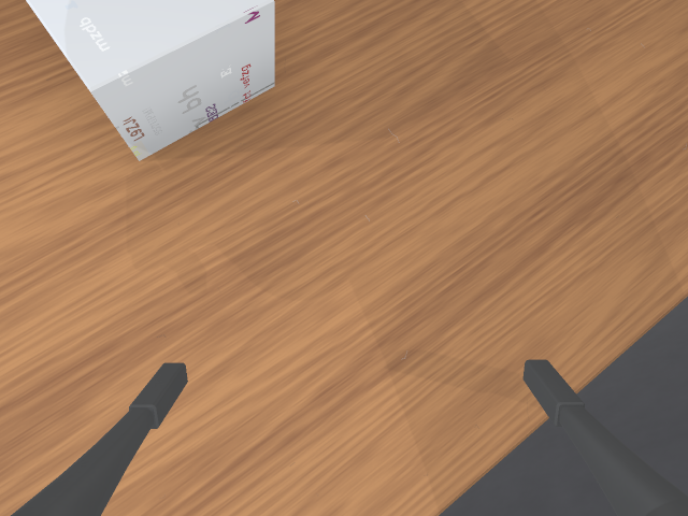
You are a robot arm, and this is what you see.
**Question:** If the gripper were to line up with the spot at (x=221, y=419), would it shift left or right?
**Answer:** left

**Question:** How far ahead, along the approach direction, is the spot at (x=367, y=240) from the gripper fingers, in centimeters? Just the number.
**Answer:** 7.3

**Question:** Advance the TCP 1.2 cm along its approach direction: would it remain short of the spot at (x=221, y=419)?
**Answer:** Yes

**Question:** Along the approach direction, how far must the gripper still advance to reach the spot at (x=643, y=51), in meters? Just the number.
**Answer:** 0.154

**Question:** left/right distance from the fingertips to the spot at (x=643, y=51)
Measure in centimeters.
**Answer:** right: 16.6

